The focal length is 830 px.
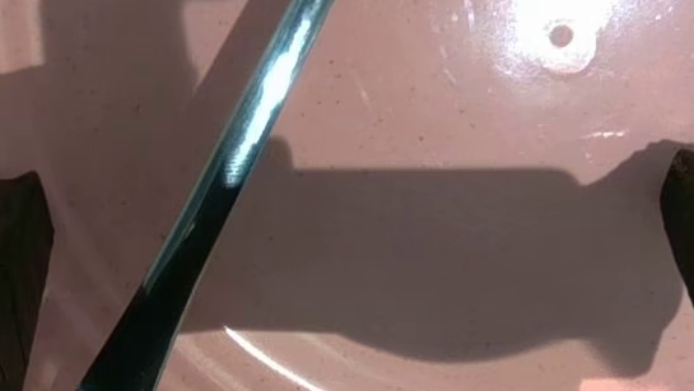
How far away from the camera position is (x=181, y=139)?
0.12 metres

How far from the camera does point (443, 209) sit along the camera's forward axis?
12.9 cm

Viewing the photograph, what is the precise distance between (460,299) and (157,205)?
1.98 inches

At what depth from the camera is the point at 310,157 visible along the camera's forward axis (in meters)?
0.12

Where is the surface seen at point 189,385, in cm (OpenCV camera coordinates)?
(-2.6, 3.1, 13.0)

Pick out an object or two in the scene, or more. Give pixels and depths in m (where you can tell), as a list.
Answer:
- slim metal spoon [223, 167]
- glossy pink plate [543, 305]: 0.134 m

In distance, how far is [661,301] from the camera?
135 mm

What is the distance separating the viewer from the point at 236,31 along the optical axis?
0.395 ft

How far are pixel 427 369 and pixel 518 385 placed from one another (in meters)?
0.02

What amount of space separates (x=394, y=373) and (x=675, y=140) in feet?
0.18

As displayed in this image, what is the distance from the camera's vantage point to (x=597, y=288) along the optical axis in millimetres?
134

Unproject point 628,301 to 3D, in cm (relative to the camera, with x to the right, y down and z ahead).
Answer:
(4.4, 1.7, 13.5)

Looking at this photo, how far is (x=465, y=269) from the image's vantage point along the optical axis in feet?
0.43

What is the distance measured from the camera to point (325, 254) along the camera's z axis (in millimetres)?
130
